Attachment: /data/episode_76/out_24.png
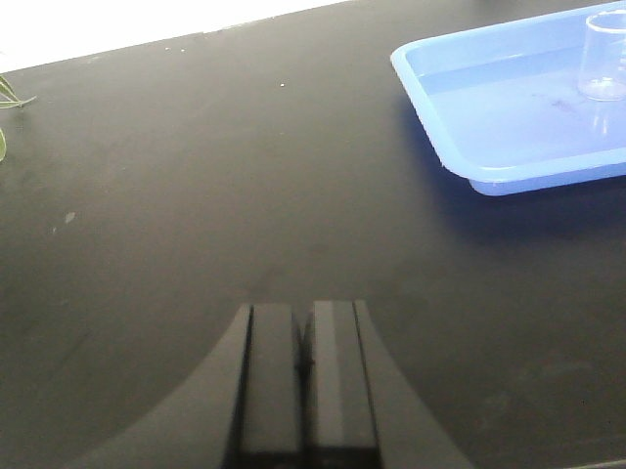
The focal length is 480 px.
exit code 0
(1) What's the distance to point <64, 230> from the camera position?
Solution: around 40.4 centimetres
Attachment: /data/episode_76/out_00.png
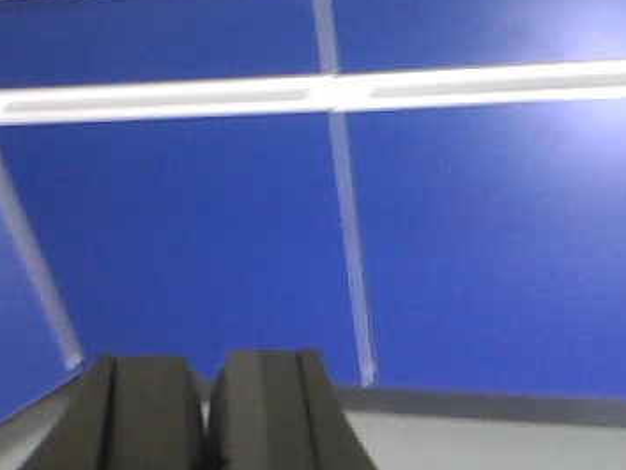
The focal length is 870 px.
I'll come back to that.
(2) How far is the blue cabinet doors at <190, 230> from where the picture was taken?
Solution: around 98.7 centimetres
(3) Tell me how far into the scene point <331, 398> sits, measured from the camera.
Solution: around 10.7 centimetres
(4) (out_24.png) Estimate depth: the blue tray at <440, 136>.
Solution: around 34.2 centimetres
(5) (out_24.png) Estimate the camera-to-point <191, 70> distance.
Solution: around 65.8 centimetres
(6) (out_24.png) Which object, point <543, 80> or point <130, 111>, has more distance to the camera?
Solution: point <130, 111>
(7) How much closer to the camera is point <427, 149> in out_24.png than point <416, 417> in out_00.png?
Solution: 78.6 centimetres
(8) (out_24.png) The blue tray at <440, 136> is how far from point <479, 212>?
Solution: around 6.3 centimetres
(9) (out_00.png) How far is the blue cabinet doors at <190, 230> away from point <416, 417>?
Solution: around 41.1 centimetres
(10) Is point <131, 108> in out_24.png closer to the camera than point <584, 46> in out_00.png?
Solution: yes
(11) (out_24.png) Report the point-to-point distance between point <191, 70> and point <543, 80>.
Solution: around 43.6 centimetres
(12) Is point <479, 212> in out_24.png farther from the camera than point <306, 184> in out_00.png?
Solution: no
